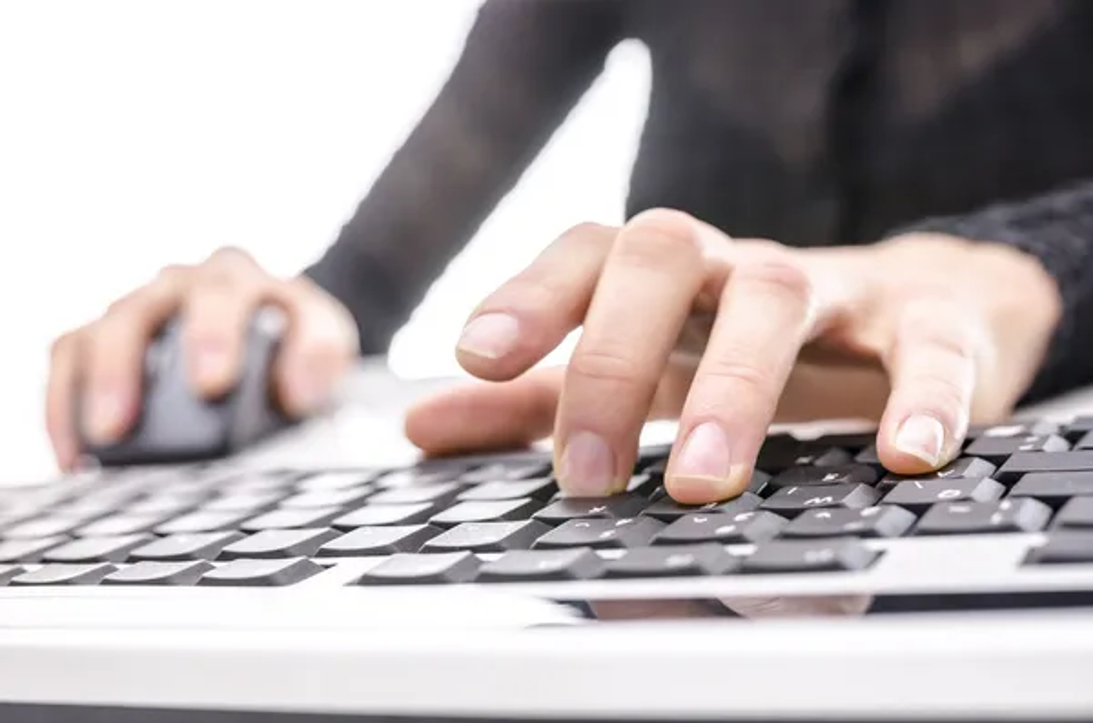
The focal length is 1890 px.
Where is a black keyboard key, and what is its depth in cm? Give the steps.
Pixel: (851, 523)
Endpoints: (782, 530), (915, 518)
Span in pixels = sqrt((915 - 782)^2 + (530 - 518)^2) = 134 px
Physical span: about 2.0 cm
Distance = focal length * physical span / span in pixels = 1890 * 2.0 / 134 = 28.2 cm
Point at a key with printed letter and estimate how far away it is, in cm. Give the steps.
Pixel: (984, 518)
Endpoints: (919, 521), (1050, 512)
Span in pixels = sqrt((1050 - 919)^2 + (521 - 512)^2) = 131 px
Physical span: about 2.0 cm
Distance = focal length * physical span / span in pixels = 1890 * 2.0 / 131 = 28.9 cm
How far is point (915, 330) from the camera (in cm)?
39.3
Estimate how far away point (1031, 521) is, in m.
0.281
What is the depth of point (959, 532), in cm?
28.2
